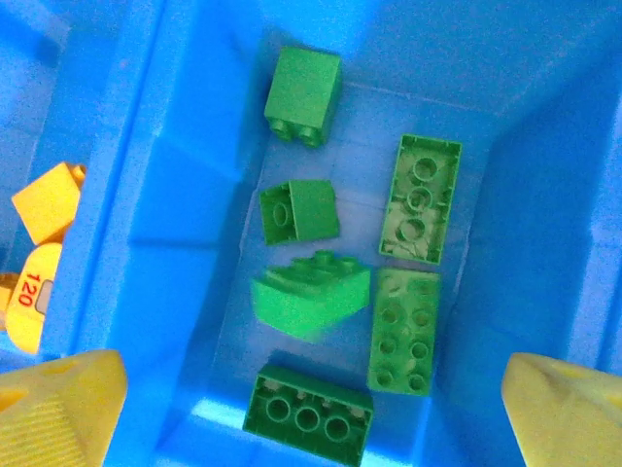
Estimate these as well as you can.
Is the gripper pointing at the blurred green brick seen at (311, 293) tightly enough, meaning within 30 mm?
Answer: Yep.
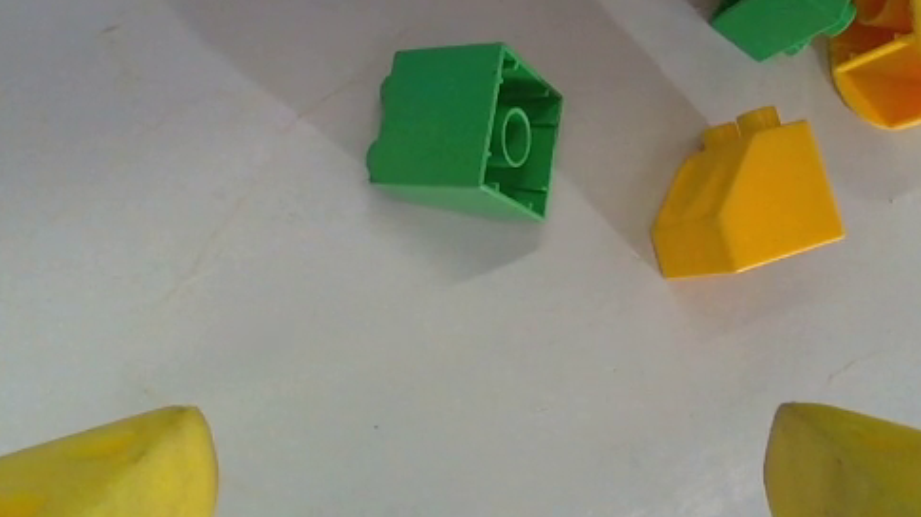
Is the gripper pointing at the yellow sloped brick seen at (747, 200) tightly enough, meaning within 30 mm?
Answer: Nope.
